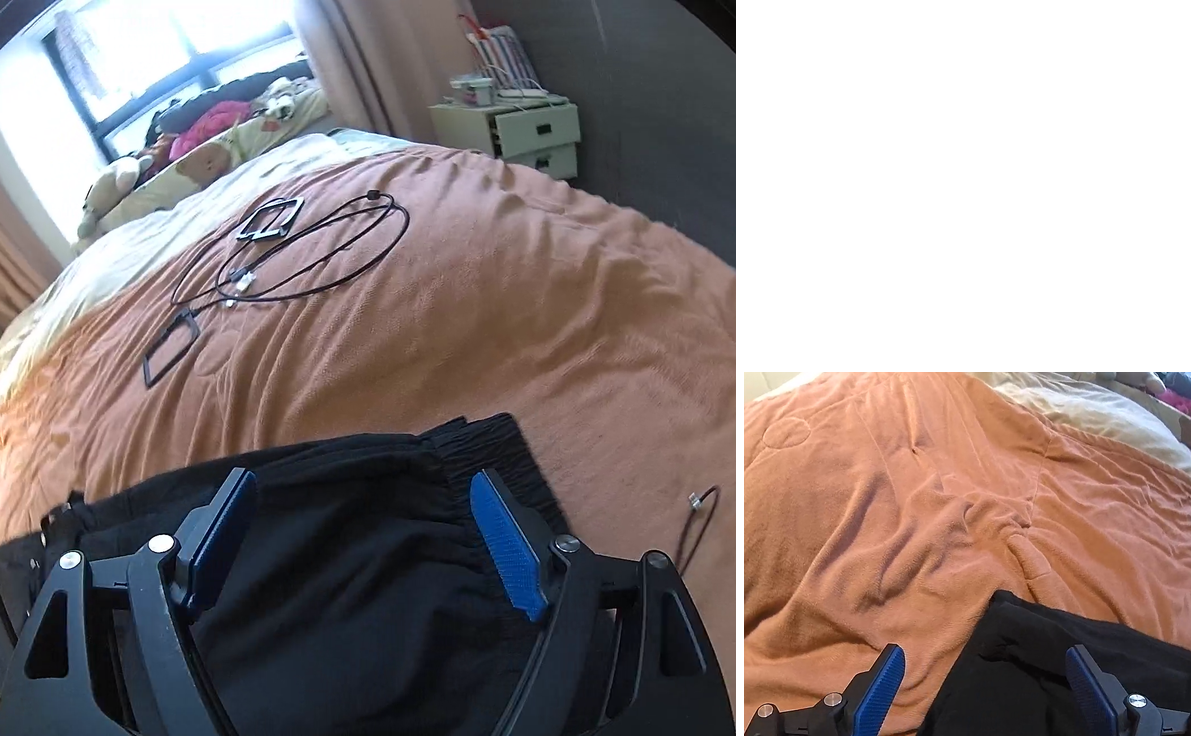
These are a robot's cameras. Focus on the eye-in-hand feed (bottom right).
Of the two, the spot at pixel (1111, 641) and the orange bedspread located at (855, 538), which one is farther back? Looks like the orange bedspread located at (855, 538).
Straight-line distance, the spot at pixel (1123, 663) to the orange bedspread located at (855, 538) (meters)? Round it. Best guess: 0.24 meters.
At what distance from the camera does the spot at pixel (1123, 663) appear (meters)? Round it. Maybe 0.16 meters.
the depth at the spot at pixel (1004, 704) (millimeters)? Maybe 140 millimeters.
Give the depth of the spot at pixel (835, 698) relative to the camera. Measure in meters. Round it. Roughly 0.07 meters.
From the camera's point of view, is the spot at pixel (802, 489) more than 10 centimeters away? yes
